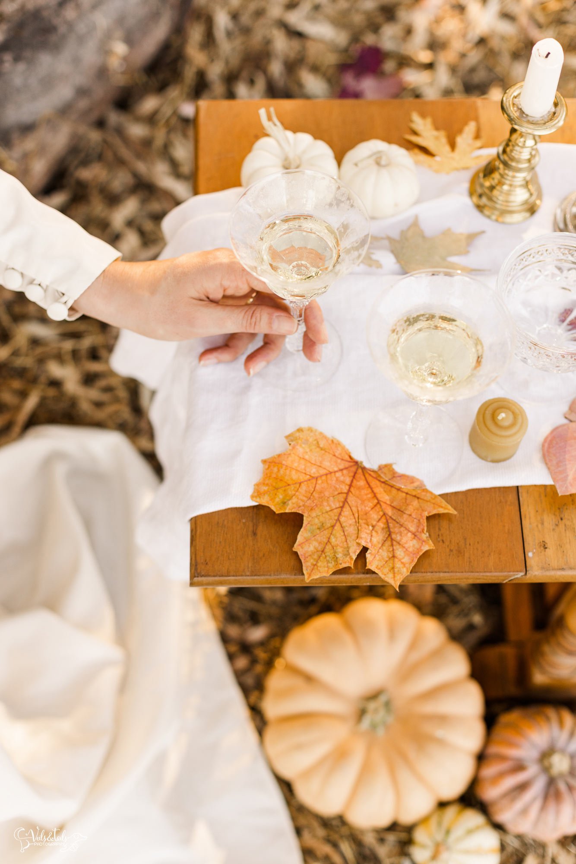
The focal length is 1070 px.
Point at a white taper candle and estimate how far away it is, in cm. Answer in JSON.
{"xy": [541, 77], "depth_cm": 72.3}
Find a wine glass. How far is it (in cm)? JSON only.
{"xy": [299, 255], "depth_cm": 76.7}
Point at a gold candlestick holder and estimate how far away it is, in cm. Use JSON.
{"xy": [514, 162], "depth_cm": 78.6}
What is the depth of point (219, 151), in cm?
86.8
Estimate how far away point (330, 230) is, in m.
0.771
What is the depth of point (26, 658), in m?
0.923
